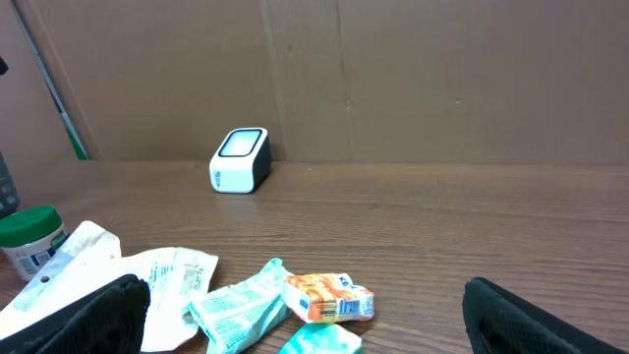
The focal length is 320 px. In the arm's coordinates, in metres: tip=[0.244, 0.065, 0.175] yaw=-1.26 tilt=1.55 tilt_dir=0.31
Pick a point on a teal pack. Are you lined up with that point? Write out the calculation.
Teal pack: pixel (319, 337)
Where the gripper would land if lowered vertically: below the picture
Gap right in the picture ≈ -0.013 m
Gap up in the picture ≈ 0.108 m
Picture right, in the arm's axes = (cos(yaw), sin(yaw)) = (cos(-1.26), sin(-1.26)) = (0.306, -0.952)
Picture up, in the arm's axes = (-sin(yaw), cos(yaw)) = (0.952, 0.306)
Move = gap right × picture right + gap up × picture up = -0.013 × (0.306, -0.952) + 0.108 × (0.952, 0.306) = (0.099, 0.045) m
Goal = tip + move = (0.244, 0.065) + (0.099, 0.045) = (0.343, 0.110) m
Length of the move = √(0.099² + 0.045²) = 0.109 m
Lined up (within 0.02 m)? 0.109 ≥ 0.02, so no
